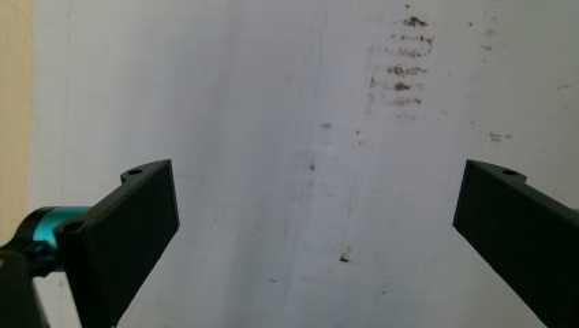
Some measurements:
How far into the scene is the stained sheet at (273, 170), counting from the camera in centimetres? No need to be exact. 22 cm
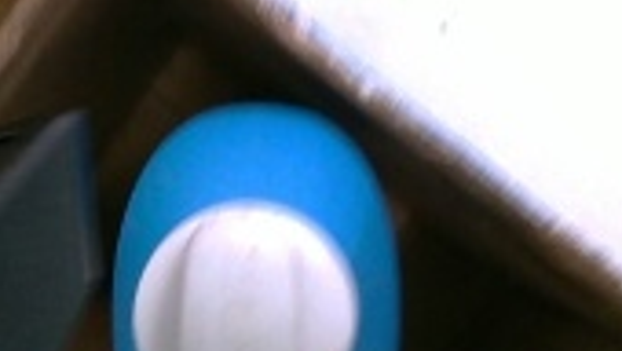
How far into the scene is the surface at (206, 82), counting from the camera in centimetres? No need to be exact. 31 cm
